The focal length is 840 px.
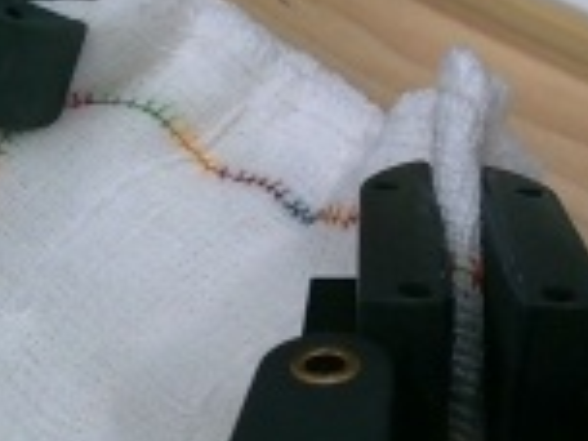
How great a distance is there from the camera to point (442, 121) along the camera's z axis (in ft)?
0.383

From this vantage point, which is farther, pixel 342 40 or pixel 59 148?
pixel 342 40

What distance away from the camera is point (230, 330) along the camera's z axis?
121mm

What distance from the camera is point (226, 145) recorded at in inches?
5.84

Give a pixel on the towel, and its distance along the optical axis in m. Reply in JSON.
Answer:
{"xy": [36, 234], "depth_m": 0.142}

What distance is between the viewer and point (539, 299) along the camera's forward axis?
2.90 inches

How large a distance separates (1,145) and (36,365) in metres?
0.045

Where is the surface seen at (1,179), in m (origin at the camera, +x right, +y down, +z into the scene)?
(-0.050, -0.007, 0.151)

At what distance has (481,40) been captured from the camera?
22.2 centimetres

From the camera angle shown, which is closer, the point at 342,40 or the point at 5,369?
the point at 5,369

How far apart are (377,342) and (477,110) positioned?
0.176 feet

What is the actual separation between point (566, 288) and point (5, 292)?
94 millimetres

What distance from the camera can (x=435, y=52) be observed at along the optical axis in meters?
0.221

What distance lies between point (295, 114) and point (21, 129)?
0.048 meters

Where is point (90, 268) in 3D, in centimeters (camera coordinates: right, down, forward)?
(-3.1, 0.7, 13.4)

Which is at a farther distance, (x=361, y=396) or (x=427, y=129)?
(x=427, y=129)

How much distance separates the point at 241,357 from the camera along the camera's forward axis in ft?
0.389

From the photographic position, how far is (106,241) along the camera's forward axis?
0.447 ft

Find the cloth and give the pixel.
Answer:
(454,210)
